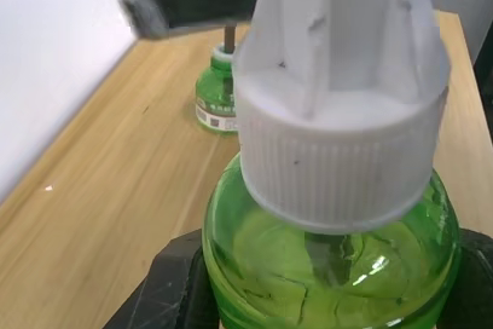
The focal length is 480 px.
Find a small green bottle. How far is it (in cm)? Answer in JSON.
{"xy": [326, 286], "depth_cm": 6.9}
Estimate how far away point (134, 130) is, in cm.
29.6
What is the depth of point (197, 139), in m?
0.296
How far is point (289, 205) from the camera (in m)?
0.061
